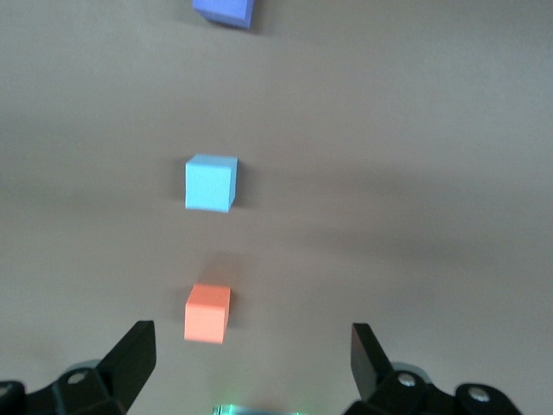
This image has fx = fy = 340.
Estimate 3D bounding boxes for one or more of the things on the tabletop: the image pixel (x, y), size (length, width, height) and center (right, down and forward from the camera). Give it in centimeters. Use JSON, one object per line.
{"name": "light blue cube", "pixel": [210, 181], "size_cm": [6.6, 6.2, 6.6], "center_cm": [-8.5, -3.7, 46.3]}
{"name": "orange cube", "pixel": [206, 313], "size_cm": [6.8, 6.4, 5.9], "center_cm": [-10.7, 16.7, 53.8]}

